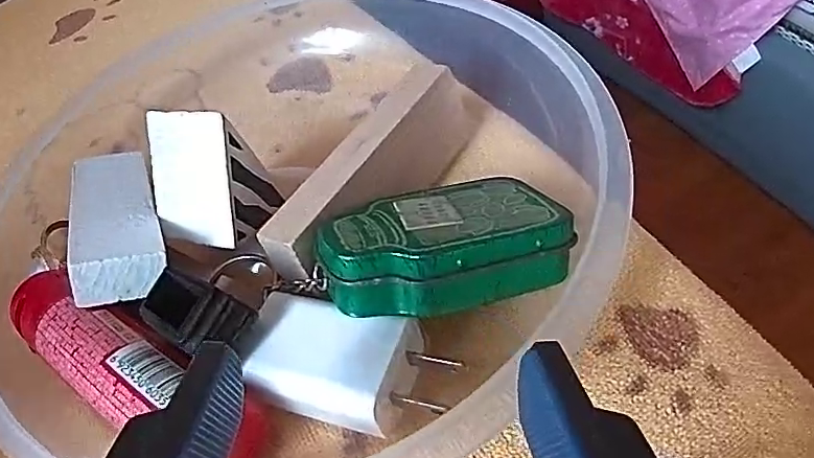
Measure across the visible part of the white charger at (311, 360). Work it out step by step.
Actual size ~ 4.7 cm
Endpoints: (238, 345), (413, 381)
Apparent size = sqrt((413 - 238)**2 + (381 - 345)**2) = 179 px
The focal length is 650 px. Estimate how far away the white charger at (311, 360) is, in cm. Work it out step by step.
Distance = focal length * actual size / apparent size = 650 * 4.7 / 179 = 17.1 cm
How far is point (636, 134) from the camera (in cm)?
119.3
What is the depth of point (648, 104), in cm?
123.4
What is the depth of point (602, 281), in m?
0.14
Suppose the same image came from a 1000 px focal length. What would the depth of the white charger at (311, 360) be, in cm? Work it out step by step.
Distance = focal length * actual size / apparent size = 1000 * 4.7 / 179 = 26.3 cm
